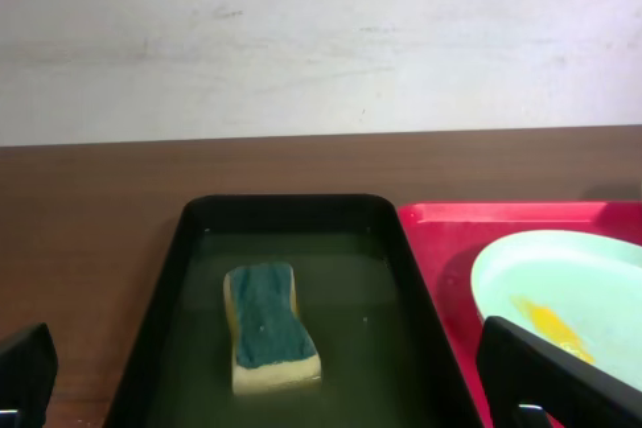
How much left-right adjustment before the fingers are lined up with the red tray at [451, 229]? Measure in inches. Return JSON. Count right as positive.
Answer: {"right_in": 6.9}
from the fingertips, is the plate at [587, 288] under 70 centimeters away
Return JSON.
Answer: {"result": true}
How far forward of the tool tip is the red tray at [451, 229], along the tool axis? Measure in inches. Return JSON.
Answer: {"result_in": 11.2}
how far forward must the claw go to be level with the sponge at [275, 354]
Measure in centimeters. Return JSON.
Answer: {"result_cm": 11.8}
